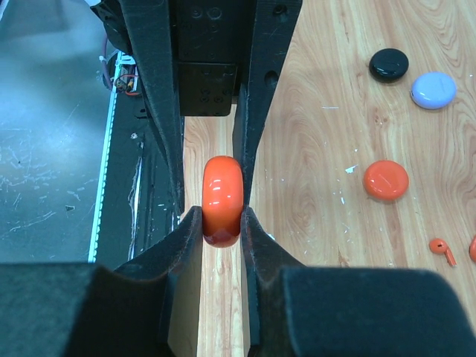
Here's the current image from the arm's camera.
Planning a pinch grasp on the orange disc at [222, 201]: how wide is it?
Close to 19 millimeters.
How long is the orange disc at [222, 201] physically?
Maybe 45 millimeters.
Find which of the orange disc at [222, 201] and the small orange earbud at [439, 245] lies farther from the camera.
The small orange earbud is further away.
How far do you reckon the small orange earbud at [439, 245] is from the orange disc at [222, 201]?
I'd say 305 millimeters.
